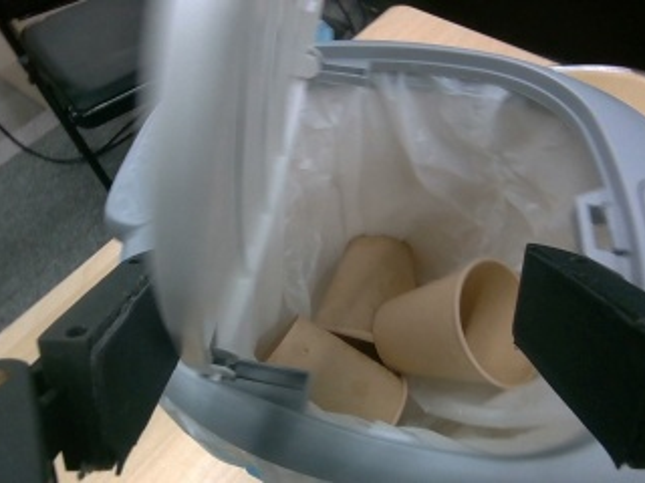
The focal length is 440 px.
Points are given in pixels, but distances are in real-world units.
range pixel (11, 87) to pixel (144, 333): 73.8 in
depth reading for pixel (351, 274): 12.7 in
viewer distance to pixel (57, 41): 38.7 in
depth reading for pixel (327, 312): 12.1 in
